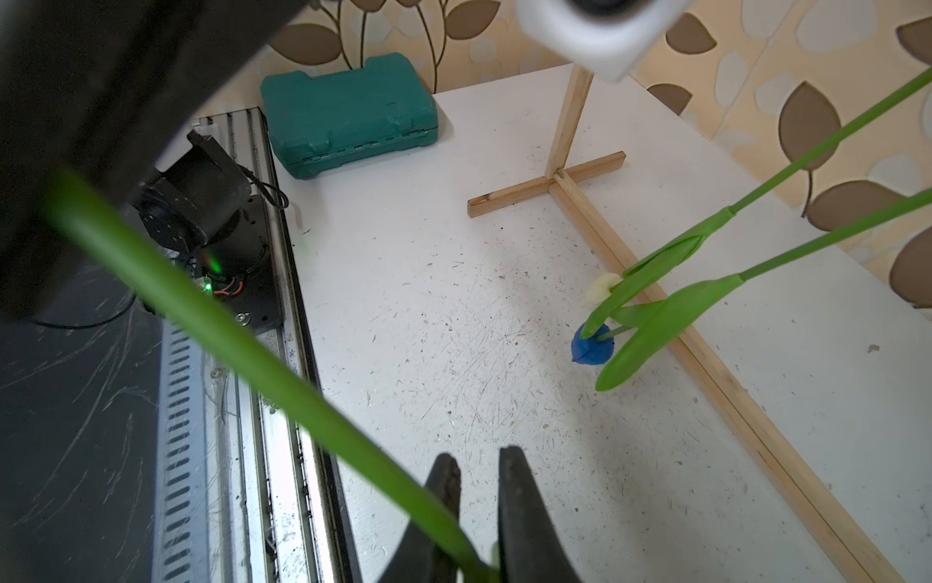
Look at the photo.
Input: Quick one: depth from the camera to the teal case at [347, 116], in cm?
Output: The camera is 48.3 centimeters from the teal case at [347, 116].
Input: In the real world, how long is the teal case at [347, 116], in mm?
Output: I'd say 243 millimeters.
